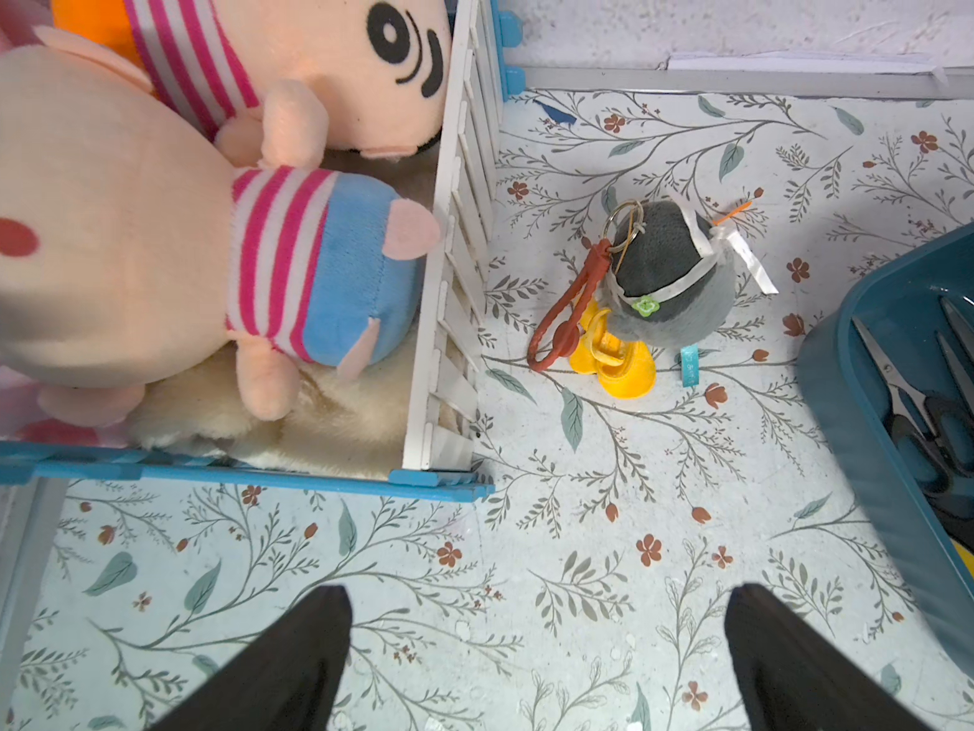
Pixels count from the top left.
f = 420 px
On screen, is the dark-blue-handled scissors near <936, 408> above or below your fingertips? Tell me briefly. The dark-blue-handled scissors near <936, 408> appears above the fingertips in the photo.
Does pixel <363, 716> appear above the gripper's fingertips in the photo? No.
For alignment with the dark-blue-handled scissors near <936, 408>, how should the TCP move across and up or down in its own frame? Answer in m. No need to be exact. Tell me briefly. Move 0.24m right and 0.05m down.
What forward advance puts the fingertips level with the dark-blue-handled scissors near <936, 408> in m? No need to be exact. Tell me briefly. The dark-blue-handled scissors near <936, 408>: 0.16m.
